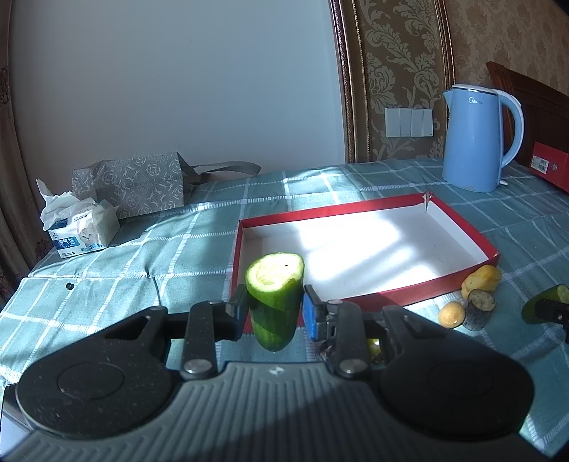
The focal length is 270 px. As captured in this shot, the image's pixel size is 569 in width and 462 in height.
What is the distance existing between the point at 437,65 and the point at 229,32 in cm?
64.8

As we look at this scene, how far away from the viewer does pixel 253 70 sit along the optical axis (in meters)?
0.67

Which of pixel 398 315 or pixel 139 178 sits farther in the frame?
pixel 139 178

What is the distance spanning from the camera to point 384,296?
0.750ft

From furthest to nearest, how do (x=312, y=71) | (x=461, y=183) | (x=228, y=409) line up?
(x=312, y=71), (x=461, y=183), (x=228, y=409)

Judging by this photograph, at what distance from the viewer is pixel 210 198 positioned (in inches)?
22.52

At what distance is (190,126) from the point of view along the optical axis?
0.74 m

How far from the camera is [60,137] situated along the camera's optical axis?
710 millimetres

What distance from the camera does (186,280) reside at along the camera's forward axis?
13.12 inches

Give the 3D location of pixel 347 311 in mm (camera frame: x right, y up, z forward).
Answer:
(26, -31, 89)

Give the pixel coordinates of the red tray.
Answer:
(356, 208)

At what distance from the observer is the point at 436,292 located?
0.777 ft

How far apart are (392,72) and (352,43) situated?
14.5 cm

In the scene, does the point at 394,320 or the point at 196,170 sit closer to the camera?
the point at 394,320

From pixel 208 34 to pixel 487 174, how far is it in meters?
0.82

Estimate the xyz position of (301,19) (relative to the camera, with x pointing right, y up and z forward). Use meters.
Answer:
(0.075, 0.602, 0.598)

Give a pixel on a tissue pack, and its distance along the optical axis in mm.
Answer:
(80, 227), 399 mm

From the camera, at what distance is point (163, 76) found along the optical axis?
2.186ft

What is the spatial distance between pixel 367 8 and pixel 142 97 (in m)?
0.73

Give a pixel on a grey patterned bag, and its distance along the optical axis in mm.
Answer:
[135,185], 518 mm
